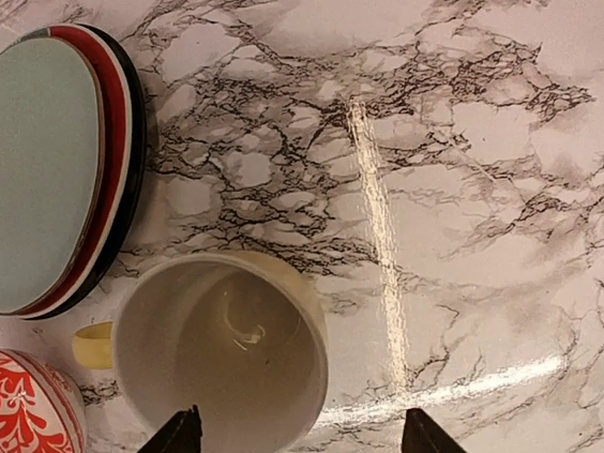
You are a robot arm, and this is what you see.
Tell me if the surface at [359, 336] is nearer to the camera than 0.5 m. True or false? true
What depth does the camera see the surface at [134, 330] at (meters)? about 0.126 m
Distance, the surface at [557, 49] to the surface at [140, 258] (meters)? about 0.334 m
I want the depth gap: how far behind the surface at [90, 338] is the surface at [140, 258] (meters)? about 0.094 m
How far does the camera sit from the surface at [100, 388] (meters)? about 0.226 m
